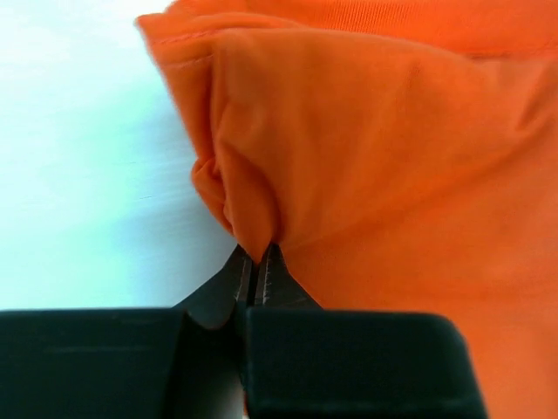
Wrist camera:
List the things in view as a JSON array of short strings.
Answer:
["orange fabric", "dark gripper fingers", "pale blurry surface"]
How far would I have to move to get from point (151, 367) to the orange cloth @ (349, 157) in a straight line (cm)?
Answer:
roughly 12.4 cm
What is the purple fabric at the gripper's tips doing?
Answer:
The fabric is orange, not purple; it's being pinched.
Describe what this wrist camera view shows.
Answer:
A dark two-fingered gripper at the bottom of the view is pinching the edge of a piece of orange fabric. The fabric is bunched up where it is held and has stitched seams near the top. Behind it is a pale, blurry surface with a bluish-green tint.
